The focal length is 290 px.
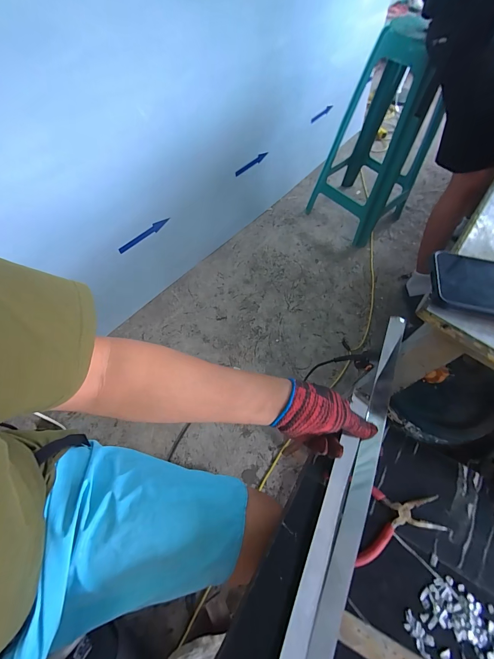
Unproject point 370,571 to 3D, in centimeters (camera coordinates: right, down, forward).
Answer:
(14.7, 28.8, 34.4)

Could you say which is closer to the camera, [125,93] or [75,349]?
[75,349]

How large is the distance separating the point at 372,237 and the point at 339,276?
30.4 cm

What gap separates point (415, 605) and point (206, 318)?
1.006m

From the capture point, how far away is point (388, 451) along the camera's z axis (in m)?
0.416

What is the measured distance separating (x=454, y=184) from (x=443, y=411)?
776 millimetres

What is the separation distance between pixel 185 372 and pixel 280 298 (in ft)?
3.173

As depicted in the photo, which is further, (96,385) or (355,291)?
(355,291)

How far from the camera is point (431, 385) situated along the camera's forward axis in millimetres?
750

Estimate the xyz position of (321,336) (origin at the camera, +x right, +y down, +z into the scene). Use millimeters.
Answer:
(303, 29, 1176)

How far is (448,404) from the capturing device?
726 millimetres

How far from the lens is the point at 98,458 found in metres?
0.456

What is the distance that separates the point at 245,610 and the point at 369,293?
1.218 meters

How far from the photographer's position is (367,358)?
2.305ft

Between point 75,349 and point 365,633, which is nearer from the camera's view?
point 75,349

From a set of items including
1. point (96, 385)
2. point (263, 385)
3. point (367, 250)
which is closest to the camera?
point (96, 385)

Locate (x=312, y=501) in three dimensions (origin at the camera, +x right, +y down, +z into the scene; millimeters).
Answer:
(87, 229, 384)

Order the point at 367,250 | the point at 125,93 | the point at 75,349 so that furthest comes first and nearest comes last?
the point at 367,250 > the point at 125,93 > the point at 75,349

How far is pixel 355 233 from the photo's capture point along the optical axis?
4.683 ft

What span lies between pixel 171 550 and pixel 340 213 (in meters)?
1.568

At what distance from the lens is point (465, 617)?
1.076ft

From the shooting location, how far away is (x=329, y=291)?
1295 millimetres

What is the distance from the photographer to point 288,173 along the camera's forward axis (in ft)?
5.470
